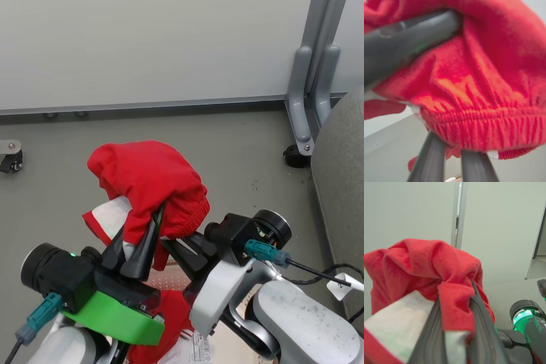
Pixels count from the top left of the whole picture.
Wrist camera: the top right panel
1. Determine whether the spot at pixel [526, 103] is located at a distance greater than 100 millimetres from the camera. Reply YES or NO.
NO
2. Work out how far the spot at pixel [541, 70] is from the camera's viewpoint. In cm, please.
7.0 centimetres
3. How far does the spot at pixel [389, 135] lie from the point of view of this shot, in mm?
759 millimetres
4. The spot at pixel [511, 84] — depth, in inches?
2.9 inches
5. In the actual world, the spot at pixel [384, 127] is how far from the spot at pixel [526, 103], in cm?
90.4 centimetres
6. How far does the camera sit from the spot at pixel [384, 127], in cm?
78.8 centimetres
